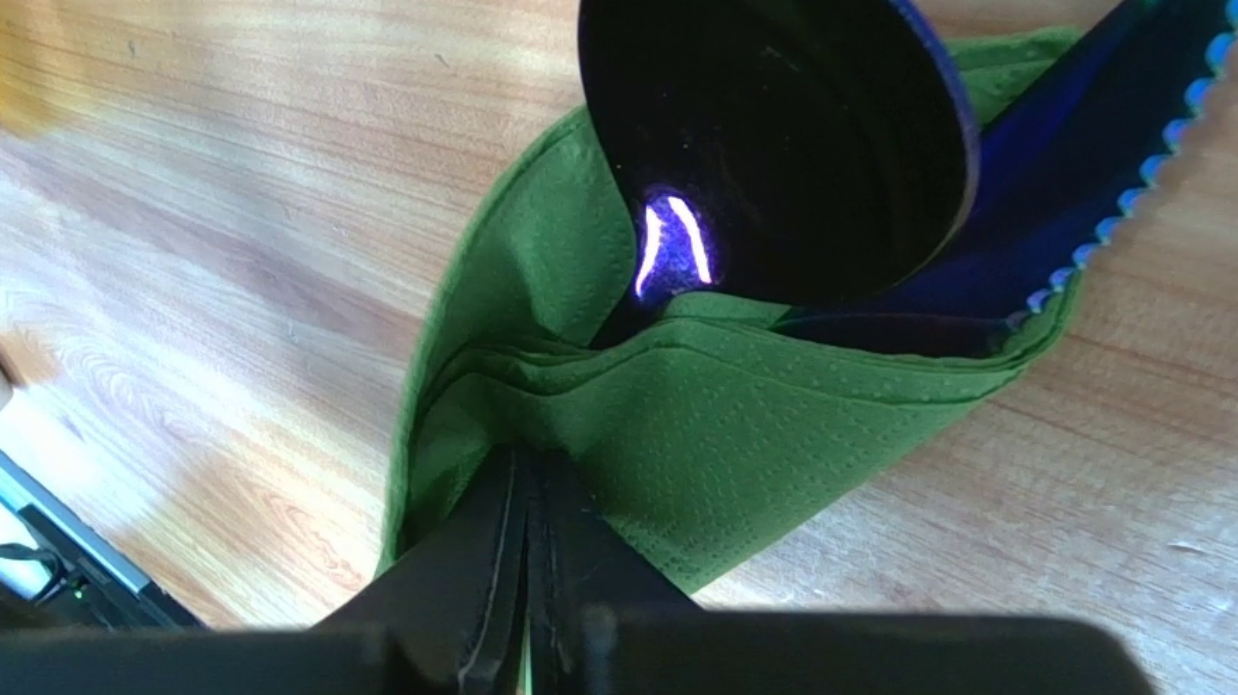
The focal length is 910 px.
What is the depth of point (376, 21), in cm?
12.4
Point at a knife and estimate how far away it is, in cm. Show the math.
Location: (1081, 142)
Edges: (1019, 96), (1131, 215)
Size in the image = √((1131 - 1019)² + (215 - 96)²) = 163 px
Physical size ≈ 1.3 cm
Depth = focal length · physical size / size in the image = 910 · 1.3 / 163 = 7.3 cm
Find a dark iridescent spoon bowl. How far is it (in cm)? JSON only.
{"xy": [770, 79], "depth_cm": 8.2}
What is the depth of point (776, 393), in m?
0.105
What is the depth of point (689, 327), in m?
0.107
